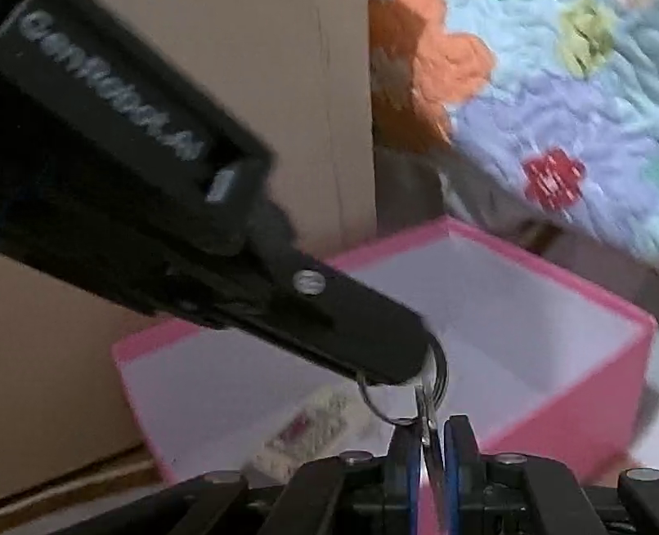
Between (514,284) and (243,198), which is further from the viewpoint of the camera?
(514,284)

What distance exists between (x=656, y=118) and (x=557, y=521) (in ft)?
1.22

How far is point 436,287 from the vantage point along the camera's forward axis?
496mm

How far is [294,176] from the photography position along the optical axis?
423mm

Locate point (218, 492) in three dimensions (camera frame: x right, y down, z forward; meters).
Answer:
(-0.017, 0.032, 0.083)

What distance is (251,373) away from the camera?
1.411ft

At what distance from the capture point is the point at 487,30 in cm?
42.5

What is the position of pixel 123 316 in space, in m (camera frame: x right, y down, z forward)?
(-0.140, 0.031, 0.394)

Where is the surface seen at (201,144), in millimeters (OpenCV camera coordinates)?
(-21, -20, 97)

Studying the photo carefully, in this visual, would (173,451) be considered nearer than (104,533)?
No

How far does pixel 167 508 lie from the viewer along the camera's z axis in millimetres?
81

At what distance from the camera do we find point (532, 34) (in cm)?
40.9

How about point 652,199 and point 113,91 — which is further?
point 652,199

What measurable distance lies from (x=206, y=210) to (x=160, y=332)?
0.979 ft

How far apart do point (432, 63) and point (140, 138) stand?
0.39 metres

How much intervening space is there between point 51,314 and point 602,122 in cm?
39.2

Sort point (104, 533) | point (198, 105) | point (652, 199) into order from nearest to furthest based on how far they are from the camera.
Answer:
point (104, 533) < point (198, 105) < point (652, 199)

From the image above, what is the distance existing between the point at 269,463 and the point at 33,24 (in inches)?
13.94

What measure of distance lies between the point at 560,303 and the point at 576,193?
0.08m

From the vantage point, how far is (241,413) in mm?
439

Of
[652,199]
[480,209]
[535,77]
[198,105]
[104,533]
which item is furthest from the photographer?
[480,209]

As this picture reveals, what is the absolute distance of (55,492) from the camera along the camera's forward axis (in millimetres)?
404

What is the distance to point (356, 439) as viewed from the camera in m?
0.41
